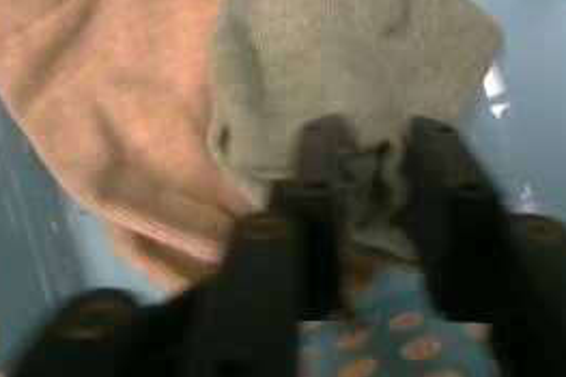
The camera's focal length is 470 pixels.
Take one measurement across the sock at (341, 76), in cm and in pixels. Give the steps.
Real span ≈ 5.9 cm
Edge pixels: (219, 26), (450, 120)
Span in the image = sqrt((450 - 219)^2 + (120 - 26)^2) = 249 px
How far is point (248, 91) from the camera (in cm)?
9.4
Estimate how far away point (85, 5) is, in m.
0.120
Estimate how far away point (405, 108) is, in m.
0.106
